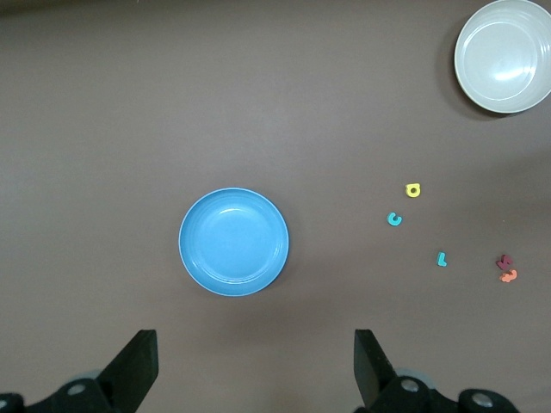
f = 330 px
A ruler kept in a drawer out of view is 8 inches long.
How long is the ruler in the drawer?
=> 8 inches
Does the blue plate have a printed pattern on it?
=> No, it looks plain blue with no printed pattern.
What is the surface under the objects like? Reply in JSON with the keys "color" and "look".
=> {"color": "grayish brown", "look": "plain and smooth"}
Straight-line distance, the beige plate at pixel (504,56) to the spot at (139,85)? Report lengths in cm. Just the number.
=> 66.4
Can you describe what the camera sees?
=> A blue plate and a white plate sit on a plain surface, with several small, colorful letter-like pieces scattered to the right of the blue plate. Two dark gripper fingers reach in from the bottom edge.
How far apart, point to point, are the spot at (432,357) and the spot at (406,128)? Report lengths in cm. Just the number.
=> 44.7
Estimate depth: the beige plate at pixel (504,56). Report lengths in cm. Just the number.
=> 60.2
Distance of the spot at (442,326) relative to the blue plate at pixel (233,242)? Report lengths in cm. Just the number.
=> 43.8
